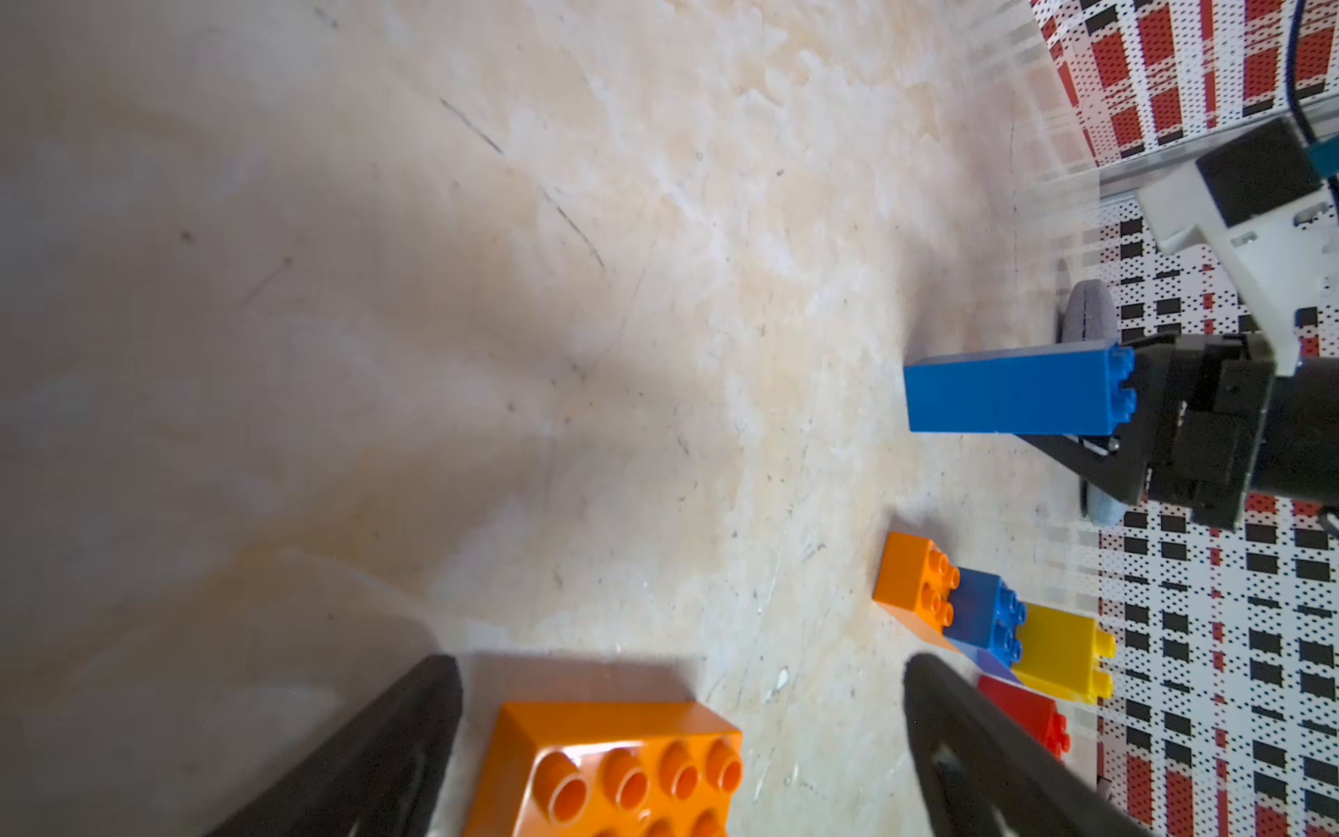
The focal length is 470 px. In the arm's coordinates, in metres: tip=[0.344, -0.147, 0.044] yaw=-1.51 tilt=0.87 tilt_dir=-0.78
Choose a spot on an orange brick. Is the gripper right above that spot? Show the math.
Orange brick: at (615, 768)
Going straight down, the gripper lands at: (593, 632)
Gap right in the image ≈ -0.007 m, after correcting for the viewing angle (in raw pixels, the point is right of the landing spot)
Gap up in the image ≈ -0.019 m
Image right, in the arm's axes = (cos(yaw), sin(yaw)) = (cos(-1.51), sin(-1.51)) = (0.061, -0.998)
Image up, in the arm's axes = (-sin(yaw), cos(yaw)) = (0.998, 0.061)
Move = gap right × image right + gap up × image up = -0.007 × (0.061, -0.998) + (-0.019) × (0.998, 0.061) = (-0.019, 0.006) m
Goal = tip + move = (0.344, -0.147) + (-0.019, 0.006) = (0.325, -0.141) m
Length of the move = √((-0.019)² + 0.006²) = 0.01992 m
Lined up (within 0.02 m)? 0.01992 < 0.02, so yes
